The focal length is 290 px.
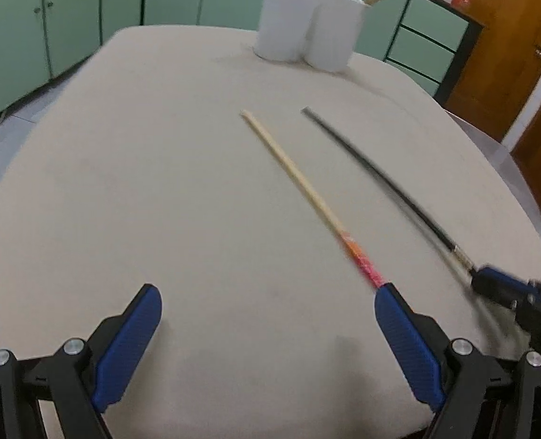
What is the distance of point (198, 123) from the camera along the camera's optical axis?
9.32 inches

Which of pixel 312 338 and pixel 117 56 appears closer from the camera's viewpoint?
pixel 312 338

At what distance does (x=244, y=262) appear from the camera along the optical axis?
0.530 feet

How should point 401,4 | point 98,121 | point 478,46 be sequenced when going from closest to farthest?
point 98,121 → point 401,4 → point 478,46

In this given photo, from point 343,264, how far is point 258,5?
1.800 metres

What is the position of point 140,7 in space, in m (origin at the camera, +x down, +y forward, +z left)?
(-1.492, 1.503, 0.921)

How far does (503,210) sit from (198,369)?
1.172 feet

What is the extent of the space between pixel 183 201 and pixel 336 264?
103 millimetres

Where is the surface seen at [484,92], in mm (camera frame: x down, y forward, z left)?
(-1039, 1755, -1775)

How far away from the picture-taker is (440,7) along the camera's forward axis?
1.089m

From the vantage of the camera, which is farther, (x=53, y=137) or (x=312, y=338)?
(x=53, y=137)

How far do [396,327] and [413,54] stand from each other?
1.804m

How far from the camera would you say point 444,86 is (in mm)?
1431

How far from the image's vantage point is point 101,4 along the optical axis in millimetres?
1146

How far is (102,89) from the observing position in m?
0.251

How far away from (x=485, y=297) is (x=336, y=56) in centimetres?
37.2

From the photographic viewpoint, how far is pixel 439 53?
1.295 meters

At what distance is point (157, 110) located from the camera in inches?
9.42

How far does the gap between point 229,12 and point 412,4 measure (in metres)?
1.109

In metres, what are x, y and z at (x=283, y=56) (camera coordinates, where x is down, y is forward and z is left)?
(-0.235, 0.372, -0.019)

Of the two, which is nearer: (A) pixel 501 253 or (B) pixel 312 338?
(B) pixel 312 338

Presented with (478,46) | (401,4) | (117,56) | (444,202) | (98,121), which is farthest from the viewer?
(478,46)

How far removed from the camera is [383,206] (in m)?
0.217
